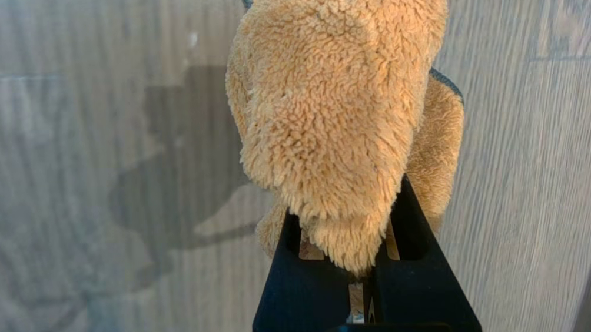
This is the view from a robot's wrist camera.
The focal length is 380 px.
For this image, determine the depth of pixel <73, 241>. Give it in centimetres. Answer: 22.2 centimetres
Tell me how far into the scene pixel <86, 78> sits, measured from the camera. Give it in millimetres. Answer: 194 millimetres
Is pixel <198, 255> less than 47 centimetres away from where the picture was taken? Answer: yep
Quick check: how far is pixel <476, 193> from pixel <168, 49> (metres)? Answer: 0.218 metres
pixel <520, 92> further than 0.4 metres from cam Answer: nope
